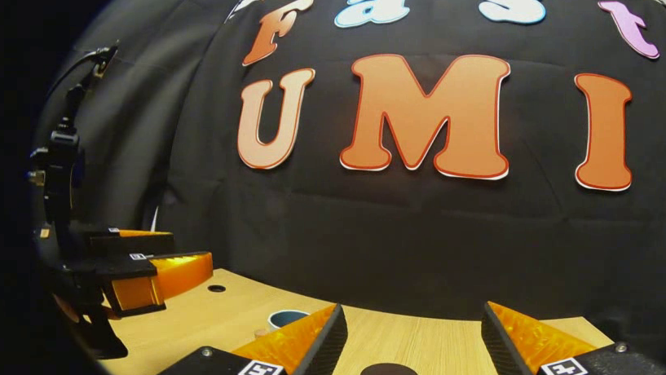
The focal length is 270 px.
Need to know the nearer one: the spot at pixel [295, 77] or the spot at pixel [590, 59]. Answer: spot at pixel [590, 59]
Need to know the nearer one: the spot at pixel [538, 288] or the spot at pixel [390, 24]. Answer: spot at pixel [538, 288]
How far back from the lens is the spot at pixel [355, 215]? I need it in cm. A rough figure will do. Answer: 57
Using depth, how far is the spot at pixel [317, 234] from the spot at pixel [300, 229]? I need it in cm. A rough figure will do. Answer: 5
How far away from the viewer does the spot at pixel [300, 229] sit? I need it in cm. A rough figure will do. Answer: 66
